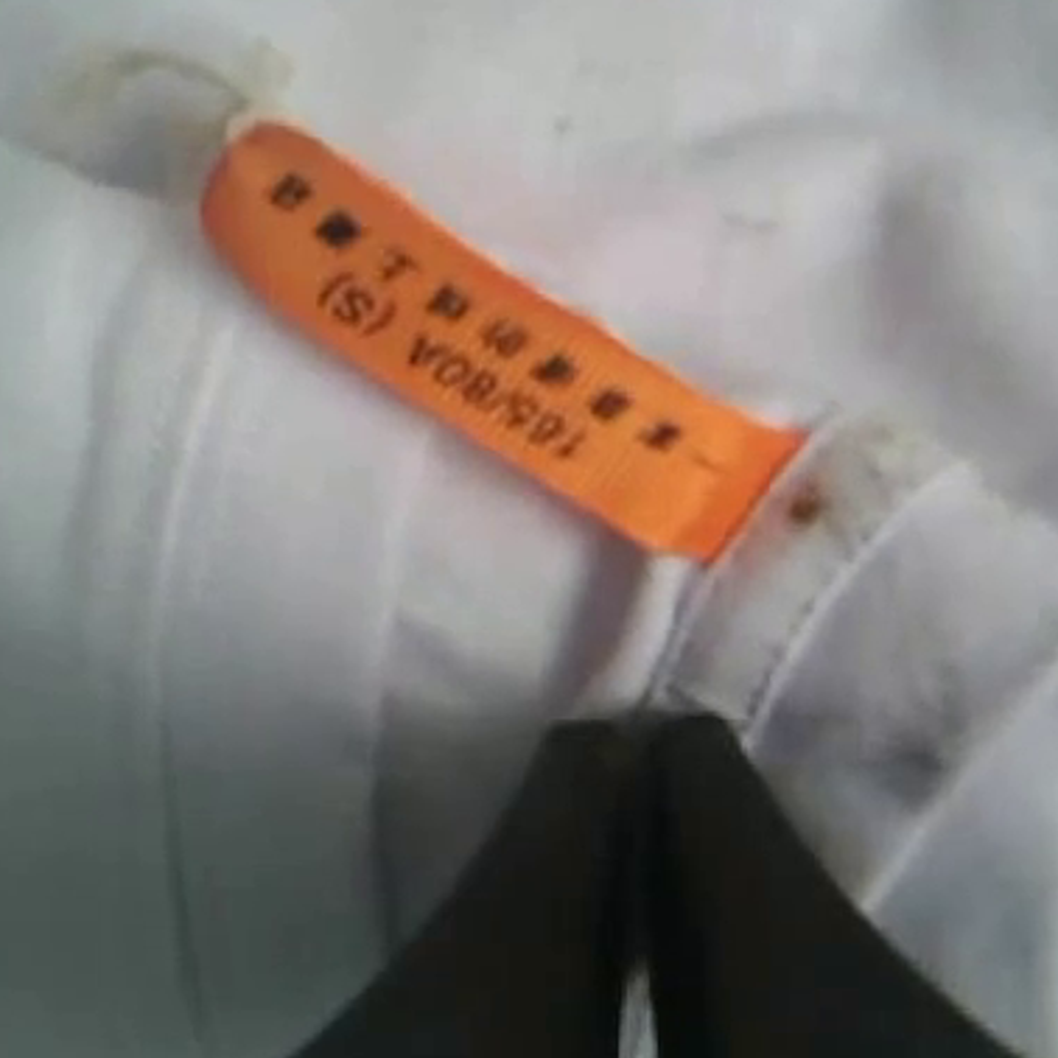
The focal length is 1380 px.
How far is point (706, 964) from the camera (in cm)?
8.1
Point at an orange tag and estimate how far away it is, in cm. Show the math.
Location: (499, 342)
Edges: (207, 180), (754, 509)
Span in the image = sqrt((754 - 207)^2 + (509 - 180)^2) = 638 px
Actual span: about 5.2 cm
Distance = focal length * actual span / span in the image = 1380 * 5.2 / 638 = 11.2 cm
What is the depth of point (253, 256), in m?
0.110
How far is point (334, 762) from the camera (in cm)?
11.7
